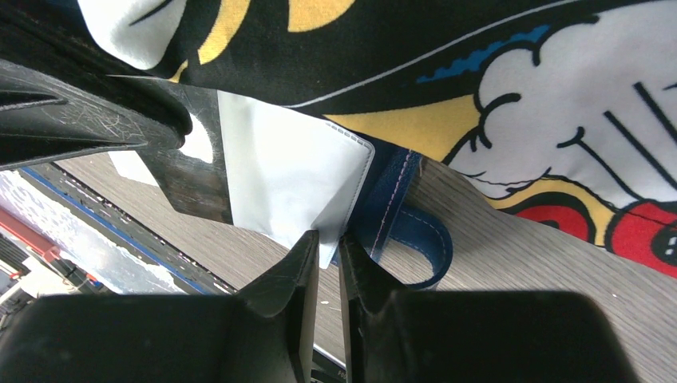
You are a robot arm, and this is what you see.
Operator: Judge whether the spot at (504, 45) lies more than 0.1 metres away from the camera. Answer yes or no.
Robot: No
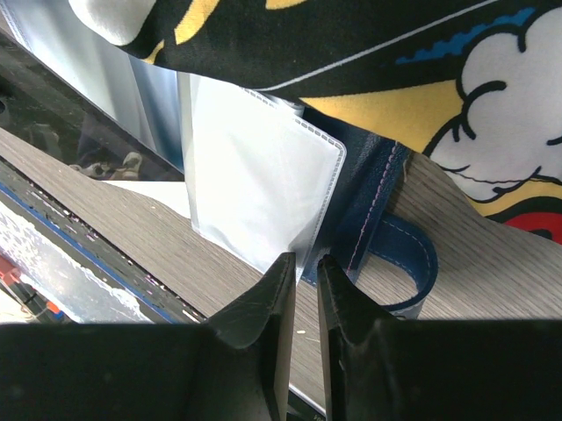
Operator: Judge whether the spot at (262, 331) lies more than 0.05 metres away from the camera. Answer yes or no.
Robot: Yes
